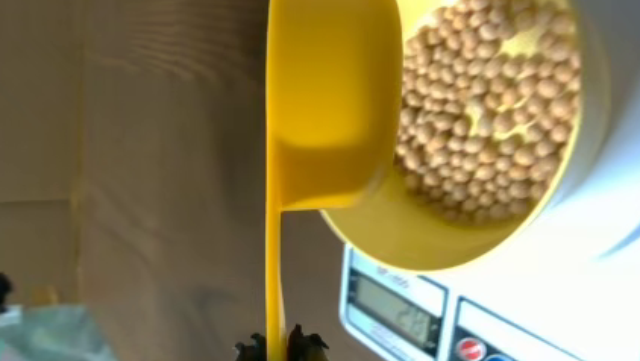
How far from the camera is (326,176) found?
0.355ft

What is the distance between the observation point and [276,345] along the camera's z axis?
84mm

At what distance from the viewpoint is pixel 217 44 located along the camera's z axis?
44.3 cm

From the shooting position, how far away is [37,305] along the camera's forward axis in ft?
2.879

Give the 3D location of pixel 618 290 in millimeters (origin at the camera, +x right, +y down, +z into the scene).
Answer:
(104, 39, 183)

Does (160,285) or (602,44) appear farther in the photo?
(160,285)

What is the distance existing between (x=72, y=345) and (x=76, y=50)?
1.910 feet

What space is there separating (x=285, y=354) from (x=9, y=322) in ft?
3.226

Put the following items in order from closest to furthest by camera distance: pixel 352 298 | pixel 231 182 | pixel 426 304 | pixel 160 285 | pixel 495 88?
pixel 495 88, pixel 426 304, pixel 352 298, pixel 231 182, pixel 160 285

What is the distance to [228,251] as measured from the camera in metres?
0.442

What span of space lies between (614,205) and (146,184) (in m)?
0.529

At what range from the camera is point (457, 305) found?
0.773 ft

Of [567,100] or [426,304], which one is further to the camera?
[426,304]

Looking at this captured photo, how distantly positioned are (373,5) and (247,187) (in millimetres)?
312

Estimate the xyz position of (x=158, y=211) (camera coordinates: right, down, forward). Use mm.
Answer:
(-193, 37, 569)

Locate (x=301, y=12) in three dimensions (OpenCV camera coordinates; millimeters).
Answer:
(-4, -35, 106)

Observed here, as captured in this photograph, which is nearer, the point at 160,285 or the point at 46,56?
the point at 160,285

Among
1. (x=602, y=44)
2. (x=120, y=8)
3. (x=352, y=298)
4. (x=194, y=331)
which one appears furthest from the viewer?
(x=120, y=8)

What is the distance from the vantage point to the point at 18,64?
0.758 m

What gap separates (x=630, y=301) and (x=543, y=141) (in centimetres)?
6.3

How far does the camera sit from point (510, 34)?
18.6 centimetres

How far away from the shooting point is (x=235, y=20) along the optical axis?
0.418 metres

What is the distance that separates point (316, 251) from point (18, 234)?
72.1 cm
